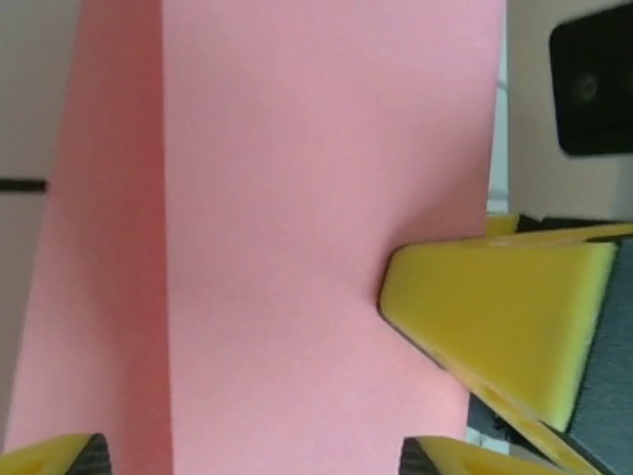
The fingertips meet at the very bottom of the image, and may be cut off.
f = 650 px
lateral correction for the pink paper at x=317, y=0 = right
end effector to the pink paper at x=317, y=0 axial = 66 mm
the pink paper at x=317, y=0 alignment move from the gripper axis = 12 mm right; 55 mm up
